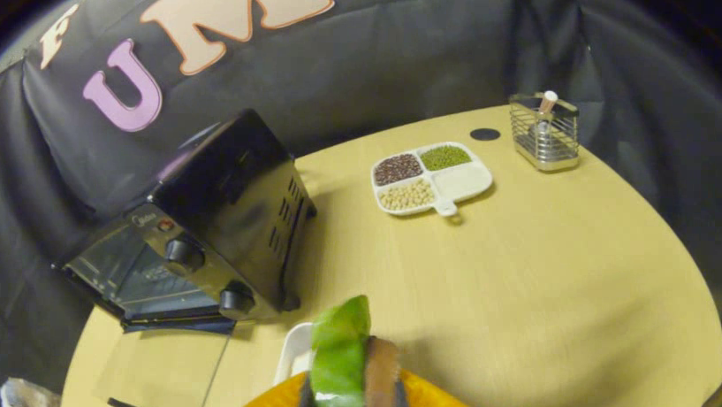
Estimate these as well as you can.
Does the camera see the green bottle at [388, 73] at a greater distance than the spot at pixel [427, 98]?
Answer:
This image doesn't seem to have a green bottle in it.
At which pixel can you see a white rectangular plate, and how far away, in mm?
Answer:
[296, 352], 211 mm
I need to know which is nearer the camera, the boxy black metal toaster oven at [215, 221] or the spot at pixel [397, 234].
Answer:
The closer one is the boxy black metal toaster oven at [215, 221].
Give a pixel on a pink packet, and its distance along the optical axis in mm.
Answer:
I can't see the pink packet here.
